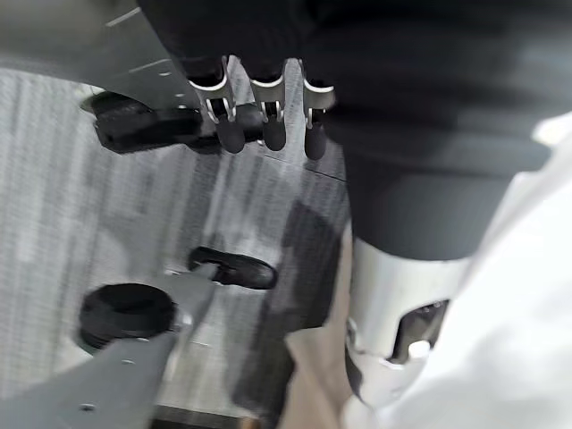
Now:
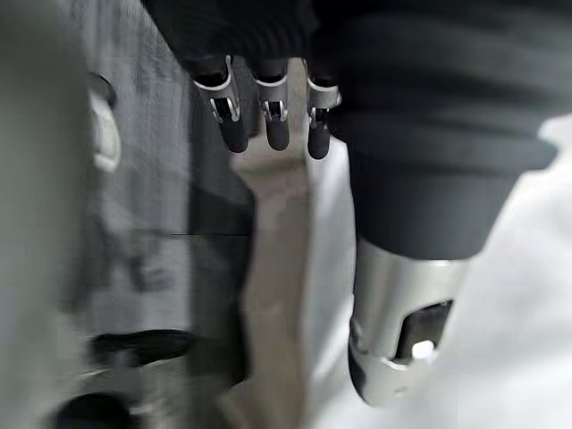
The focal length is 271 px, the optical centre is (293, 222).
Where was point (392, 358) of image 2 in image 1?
on the gripper
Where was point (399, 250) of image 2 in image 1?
on the gripper
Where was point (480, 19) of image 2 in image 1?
on the gripper
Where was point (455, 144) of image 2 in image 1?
on the gripper
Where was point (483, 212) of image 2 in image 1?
on the gripper
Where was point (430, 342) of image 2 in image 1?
on the gripper
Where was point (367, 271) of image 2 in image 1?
on the gripper
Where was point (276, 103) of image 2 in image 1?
on the gripper
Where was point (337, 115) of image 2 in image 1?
on the gripper
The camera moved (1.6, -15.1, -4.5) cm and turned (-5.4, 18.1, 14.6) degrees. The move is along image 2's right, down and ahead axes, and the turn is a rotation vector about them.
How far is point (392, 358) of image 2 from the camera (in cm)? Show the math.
In image 1: it moves with the camera, so can't triangulate
Depth ≈ 7.5 cm
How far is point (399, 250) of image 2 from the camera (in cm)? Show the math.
In image 1: it moves with the camera, so can't triangulate
Depth ≈ 6.2 cm
